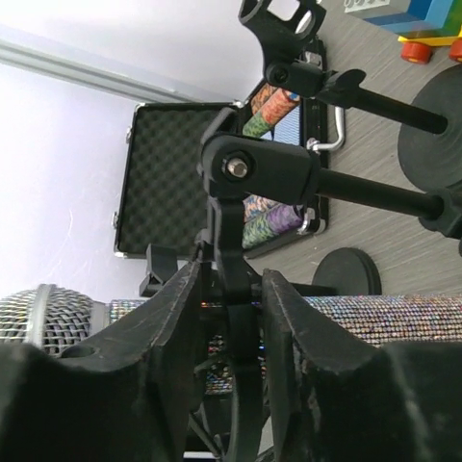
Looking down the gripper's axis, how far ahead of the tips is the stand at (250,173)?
2.0 cm.
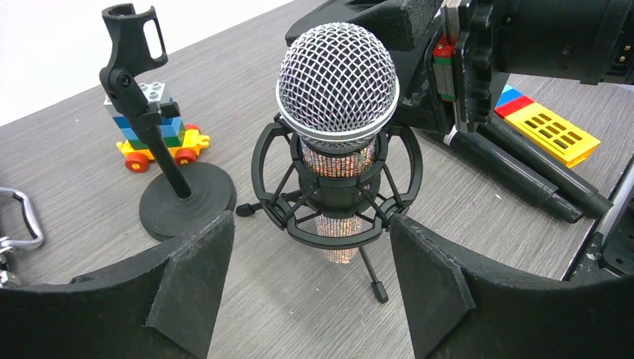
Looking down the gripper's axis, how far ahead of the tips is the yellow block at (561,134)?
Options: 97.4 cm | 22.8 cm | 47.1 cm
22.8 cm
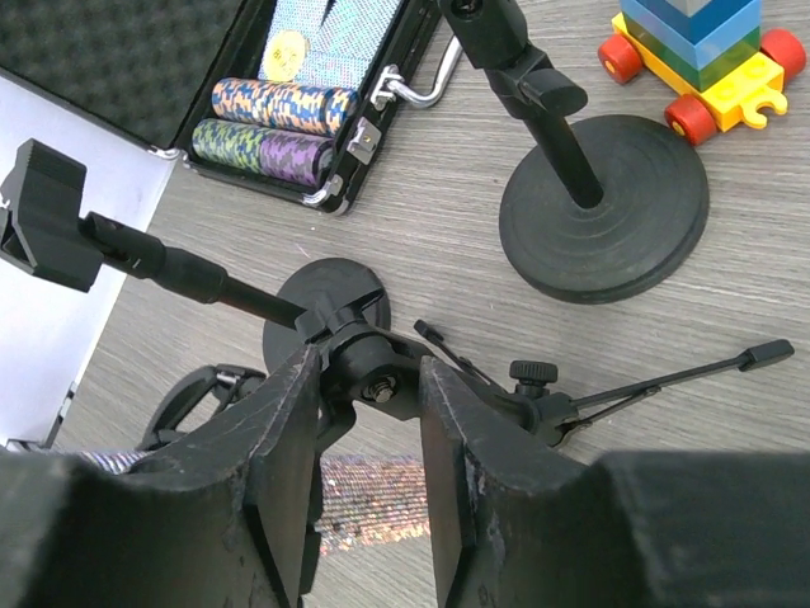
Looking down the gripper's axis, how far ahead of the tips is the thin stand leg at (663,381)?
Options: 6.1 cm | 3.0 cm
6.1 cm
